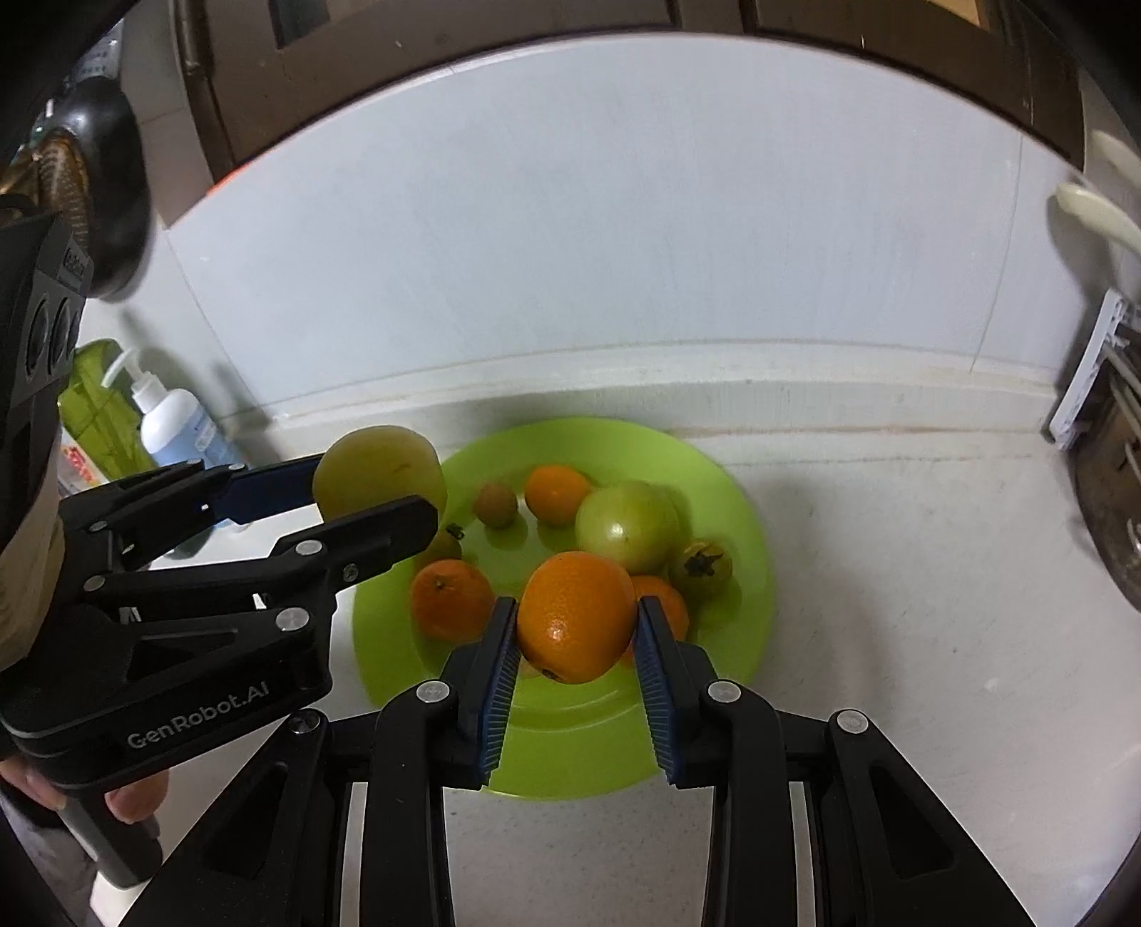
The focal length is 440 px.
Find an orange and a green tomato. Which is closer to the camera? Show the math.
Orange: pixel (576, 606), depth ≈ 10.1 cm
Green tomato: pixel (627, 523), depth ≈ 19.1 cm
Compare the depths: 10.1 < 19.1
Closer to the camera: orange
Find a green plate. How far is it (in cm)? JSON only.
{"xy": [576, 741], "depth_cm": 16.3}
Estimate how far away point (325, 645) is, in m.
0.072
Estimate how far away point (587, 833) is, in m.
0.145
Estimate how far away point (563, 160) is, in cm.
17.2
